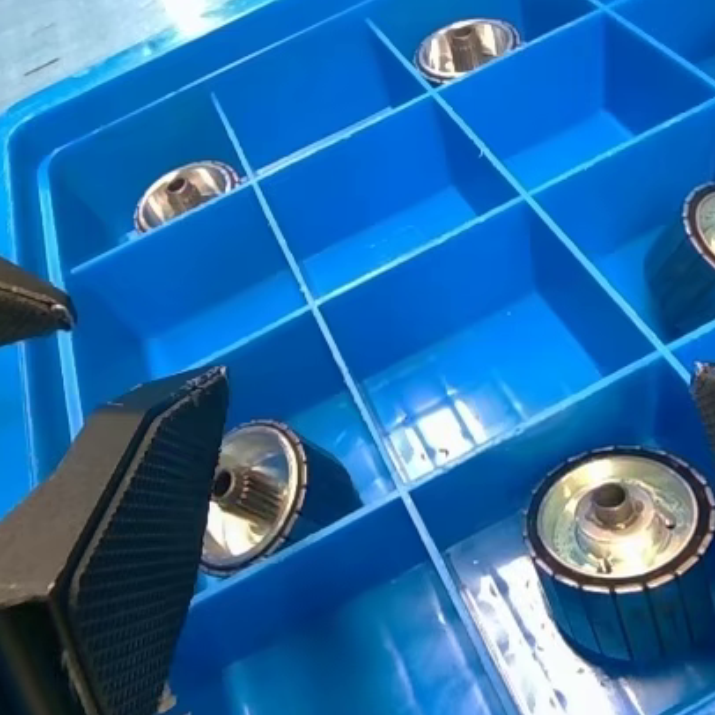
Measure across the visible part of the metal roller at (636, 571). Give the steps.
Actual span ≈ 3.6 cm
Opposite edges: (599, 450), (664, 658)
Span in pixels = √((664 − 599)² + (658 − 450)²) = 218 px
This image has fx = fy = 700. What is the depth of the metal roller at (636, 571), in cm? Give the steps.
Distance from the camera = focal length × actual span / span in pixels = 700 × 3.6 / 218 = 11.6 cm
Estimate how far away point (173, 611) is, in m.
0.078
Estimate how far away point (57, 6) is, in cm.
38.3
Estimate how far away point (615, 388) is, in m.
0.127
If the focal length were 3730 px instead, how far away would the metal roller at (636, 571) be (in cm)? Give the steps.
Distance from the camera = focal length × actual span / span in pixels = 3730 × 3.6 / 218 = 61.6 cm
